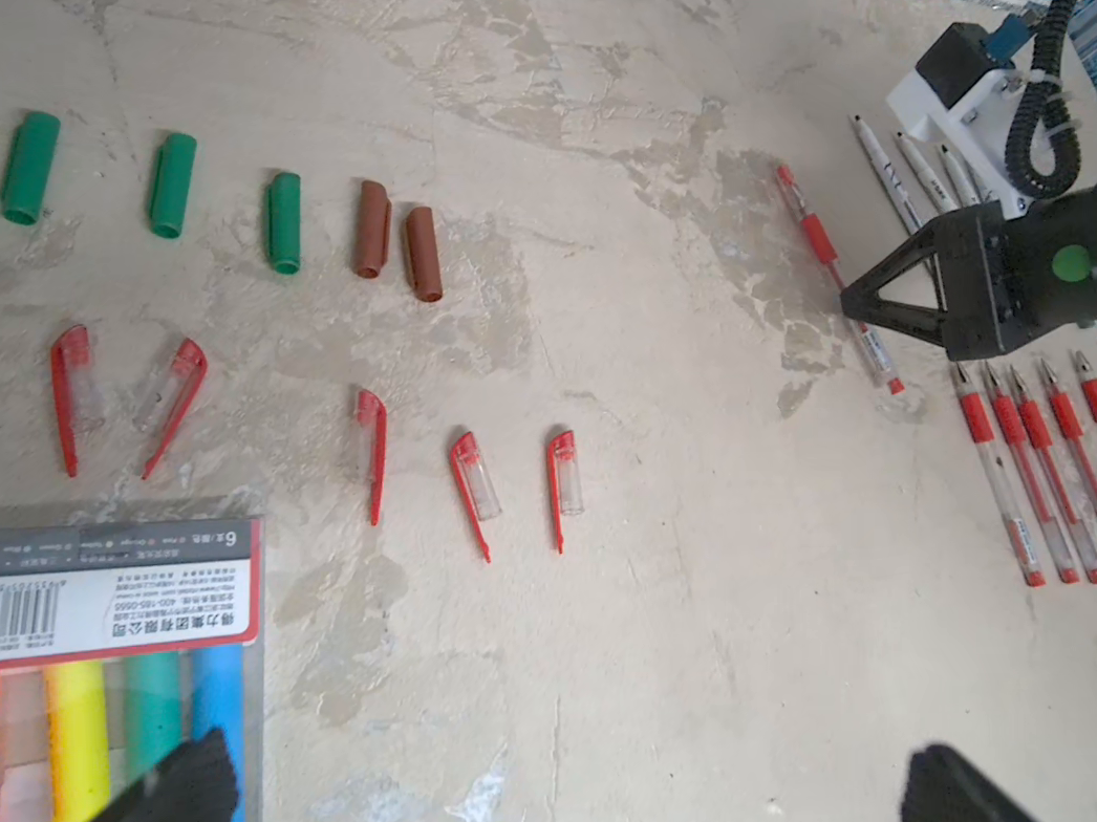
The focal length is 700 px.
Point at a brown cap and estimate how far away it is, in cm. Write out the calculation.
Pixel: (371, 222)
Opposite edges: (369, 278), (377, 182)
Size in pixels = √((377 − 369)² + (278 − 182)²) = 96 px
Physical size ≈ 4.5 cm
Depth = focal length × physical size ÷ size in pixels = 700 × 4.5 ÷ 96 = 32.8 cm
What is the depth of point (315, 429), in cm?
28.2
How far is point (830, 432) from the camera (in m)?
0.393
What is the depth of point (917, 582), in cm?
38.1
